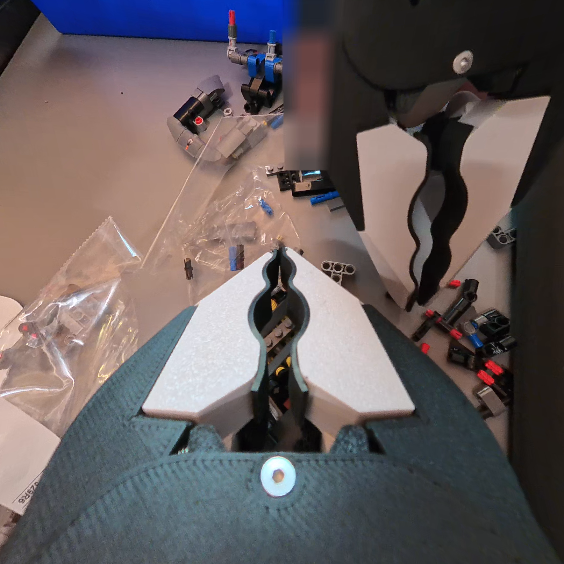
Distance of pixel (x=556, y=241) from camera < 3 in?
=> no
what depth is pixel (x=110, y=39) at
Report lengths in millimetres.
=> Roughly 302 mm from the viewpoint.
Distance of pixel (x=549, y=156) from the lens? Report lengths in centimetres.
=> 10.5 cm or so.
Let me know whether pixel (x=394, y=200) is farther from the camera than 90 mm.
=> yes
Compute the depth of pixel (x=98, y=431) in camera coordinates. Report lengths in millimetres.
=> That's 60 mm.
